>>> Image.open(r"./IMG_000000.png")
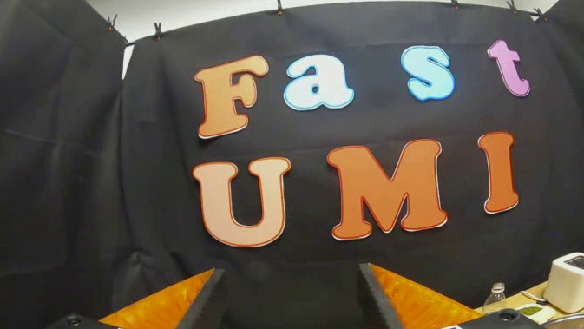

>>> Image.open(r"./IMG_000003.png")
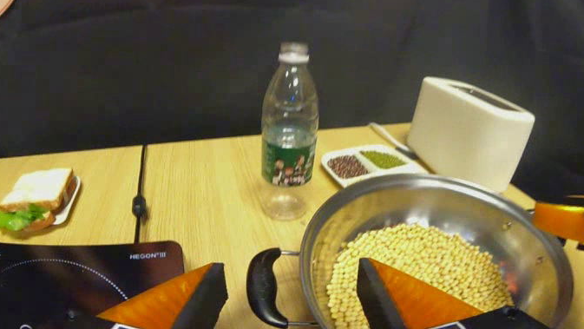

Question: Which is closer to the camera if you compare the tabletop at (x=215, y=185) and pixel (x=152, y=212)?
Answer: pixel (x=152, y=212)

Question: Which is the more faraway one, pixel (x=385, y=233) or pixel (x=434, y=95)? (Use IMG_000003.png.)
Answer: pixel (x=434, y=95)

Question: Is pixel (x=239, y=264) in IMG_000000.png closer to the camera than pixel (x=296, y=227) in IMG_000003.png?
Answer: No

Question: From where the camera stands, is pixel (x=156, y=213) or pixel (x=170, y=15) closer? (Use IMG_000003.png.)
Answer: pixel (x=156, y=213)

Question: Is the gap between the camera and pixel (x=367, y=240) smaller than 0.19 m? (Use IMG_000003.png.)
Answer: No

